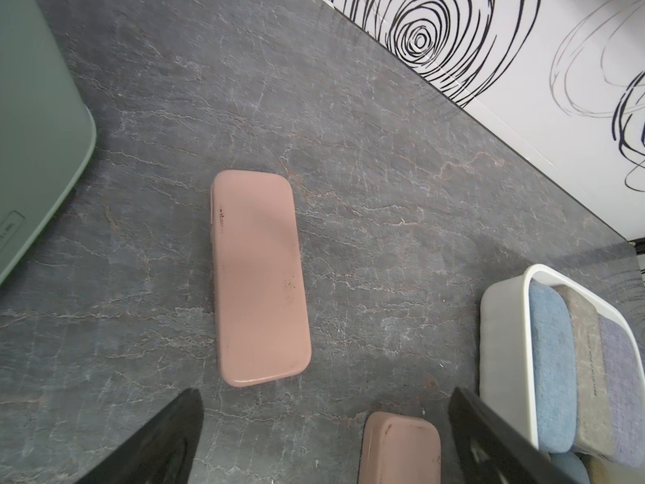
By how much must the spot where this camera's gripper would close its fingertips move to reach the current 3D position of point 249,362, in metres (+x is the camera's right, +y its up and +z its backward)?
(-0.055, -0.031, -0.103)

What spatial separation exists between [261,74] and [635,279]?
879mm

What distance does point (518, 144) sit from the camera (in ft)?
1.801

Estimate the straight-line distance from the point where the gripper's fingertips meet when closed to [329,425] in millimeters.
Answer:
173

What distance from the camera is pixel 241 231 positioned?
0.732 feet

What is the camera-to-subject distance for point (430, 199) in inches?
14.93

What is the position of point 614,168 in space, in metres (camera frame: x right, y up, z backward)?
(0.600, 0.142, -0.546)

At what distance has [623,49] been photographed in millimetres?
401

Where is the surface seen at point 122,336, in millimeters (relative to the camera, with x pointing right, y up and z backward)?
(-143, -63, -196)

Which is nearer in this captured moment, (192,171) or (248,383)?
(248,383)

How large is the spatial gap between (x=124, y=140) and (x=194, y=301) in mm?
142

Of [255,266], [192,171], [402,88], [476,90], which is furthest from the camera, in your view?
[476,90]

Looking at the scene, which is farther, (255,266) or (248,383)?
(255,266)

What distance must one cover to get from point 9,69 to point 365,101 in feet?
1.120

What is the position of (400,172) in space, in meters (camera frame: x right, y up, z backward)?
(0.106, 0.089, -0.369)

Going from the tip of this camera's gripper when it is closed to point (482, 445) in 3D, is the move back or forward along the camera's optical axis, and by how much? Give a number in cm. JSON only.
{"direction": "back", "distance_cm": 2.0}

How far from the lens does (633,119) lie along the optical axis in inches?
18.44

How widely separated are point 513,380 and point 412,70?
18.80 inches

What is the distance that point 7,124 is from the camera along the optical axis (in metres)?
0.136

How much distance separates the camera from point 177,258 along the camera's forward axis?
0.225 metres

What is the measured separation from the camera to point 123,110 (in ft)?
0.788

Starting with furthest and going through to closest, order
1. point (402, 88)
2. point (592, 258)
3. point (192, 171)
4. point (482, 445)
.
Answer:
1. point (592, 258)
2. point (402, 88)
3. point (192, 171)
4. point (482, 445)

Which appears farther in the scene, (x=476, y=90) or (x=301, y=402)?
(x=476, y=90)

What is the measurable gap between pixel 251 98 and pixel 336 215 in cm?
15.2

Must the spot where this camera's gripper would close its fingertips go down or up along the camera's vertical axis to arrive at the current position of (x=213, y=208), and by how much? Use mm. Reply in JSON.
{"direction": "up", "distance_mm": 77}

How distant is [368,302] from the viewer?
289 millimetres

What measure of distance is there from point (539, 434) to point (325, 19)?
1.731 feet
